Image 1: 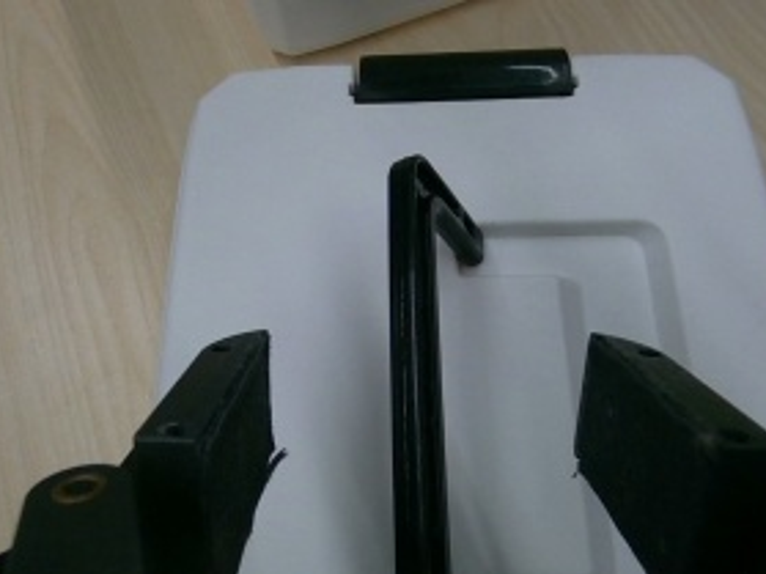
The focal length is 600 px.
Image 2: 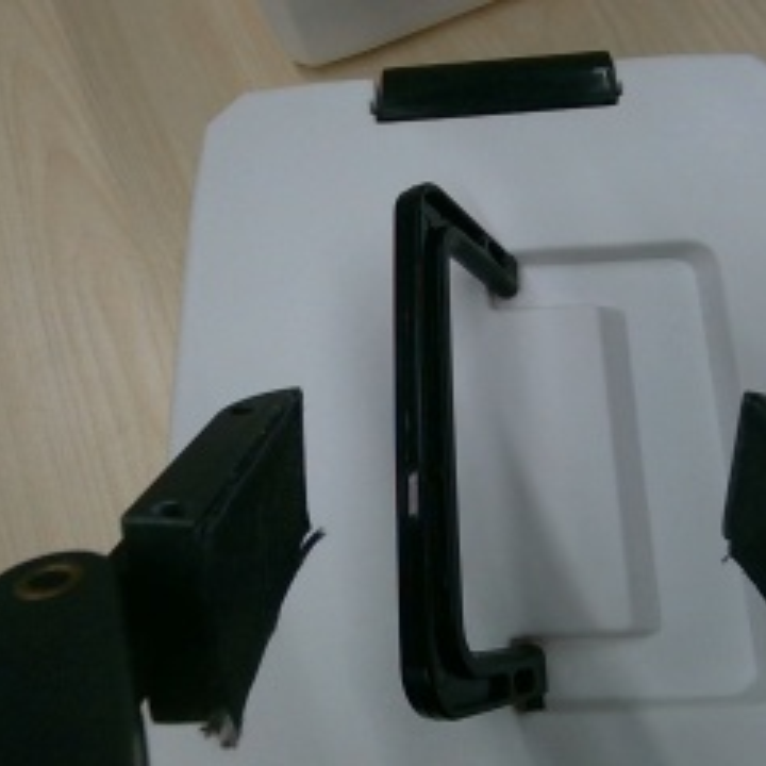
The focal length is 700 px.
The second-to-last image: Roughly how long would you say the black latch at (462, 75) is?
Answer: It's about 6.8 cm long.
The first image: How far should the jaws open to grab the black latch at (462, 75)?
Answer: Something like 1.5 cm.
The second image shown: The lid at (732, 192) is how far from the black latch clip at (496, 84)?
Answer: Around 7.2 cm.
